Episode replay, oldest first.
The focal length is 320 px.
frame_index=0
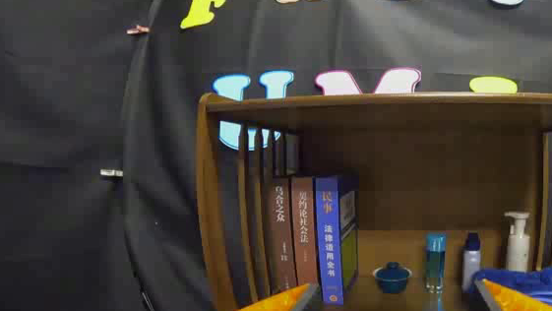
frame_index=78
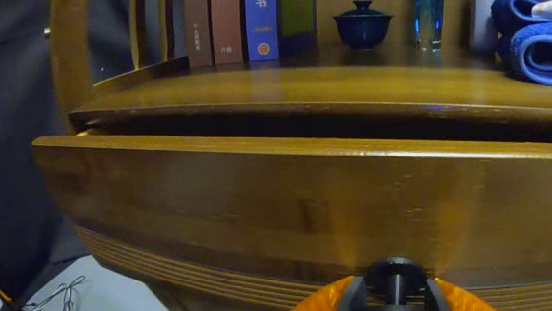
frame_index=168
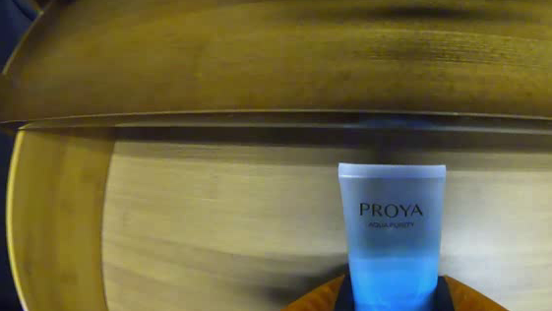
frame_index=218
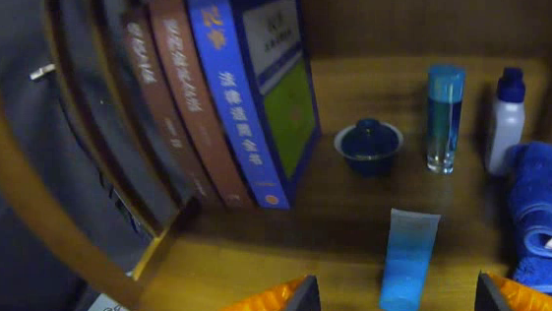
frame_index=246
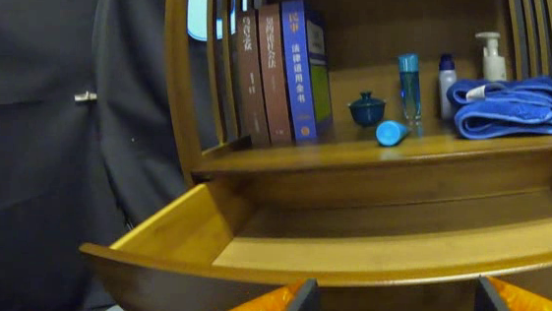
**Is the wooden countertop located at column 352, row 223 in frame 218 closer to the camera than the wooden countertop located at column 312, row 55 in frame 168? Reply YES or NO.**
NO

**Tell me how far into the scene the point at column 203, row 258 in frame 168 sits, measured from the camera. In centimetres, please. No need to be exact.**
23

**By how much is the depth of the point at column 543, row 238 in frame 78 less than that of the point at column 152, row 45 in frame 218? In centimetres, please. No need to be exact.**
17

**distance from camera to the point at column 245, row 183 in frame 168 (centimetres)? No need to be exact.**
23

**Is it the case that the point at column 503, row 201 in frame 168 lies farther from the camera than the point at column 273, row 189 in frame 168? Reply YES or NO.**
NO

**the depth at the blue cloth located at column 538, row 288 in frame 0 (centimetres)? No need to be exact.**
31

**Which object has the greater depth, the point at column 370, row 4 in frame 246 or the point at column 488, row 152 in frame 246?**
point at column 370, row 4 in frame 246

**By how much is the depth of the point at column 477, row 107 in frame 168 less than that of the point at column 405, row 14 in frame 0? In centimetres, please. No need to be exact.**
83

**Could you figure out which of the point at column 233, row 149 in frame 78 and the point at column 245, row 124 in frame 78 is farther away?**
point at column 245, row 124 in frame 78

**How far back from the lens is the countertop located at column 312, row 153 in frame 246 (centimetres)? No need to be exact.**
43

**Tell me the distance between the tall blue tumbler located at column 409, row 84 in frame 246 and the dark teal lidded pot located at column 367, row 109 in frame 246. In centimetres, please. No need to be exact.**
9

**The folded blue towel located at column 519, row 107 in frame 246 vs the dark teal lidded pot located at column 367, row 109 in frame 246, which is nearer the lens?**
folded blue towel

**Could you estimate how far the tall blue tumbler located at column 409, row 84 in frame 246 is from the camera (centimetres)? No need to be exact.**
53

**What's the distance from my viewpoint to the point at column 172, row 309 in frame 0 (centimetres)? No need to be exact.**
132

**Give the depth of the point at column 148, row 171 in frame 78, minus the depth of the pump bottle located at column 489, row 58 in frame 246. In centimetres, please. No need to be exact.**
-33

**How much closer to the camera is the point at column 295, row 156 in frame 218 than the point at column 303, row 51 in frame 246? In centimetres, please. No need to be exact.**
11

